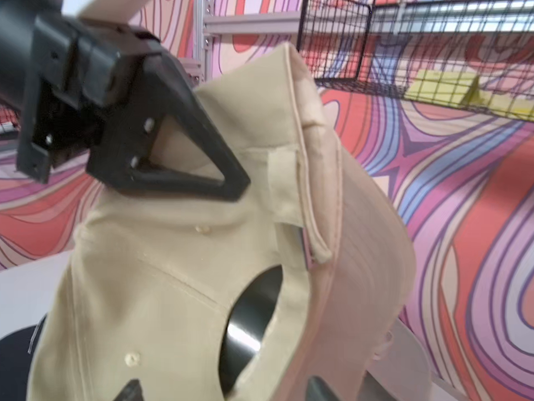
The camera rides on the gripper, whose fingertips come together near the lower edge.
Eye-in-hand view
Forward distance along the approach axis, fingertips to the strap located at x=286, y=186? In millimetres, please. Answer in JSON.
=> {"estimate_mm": 55}
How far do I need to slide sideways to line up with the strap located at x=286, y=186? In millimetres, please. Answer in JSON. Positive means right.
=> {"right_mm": 25}
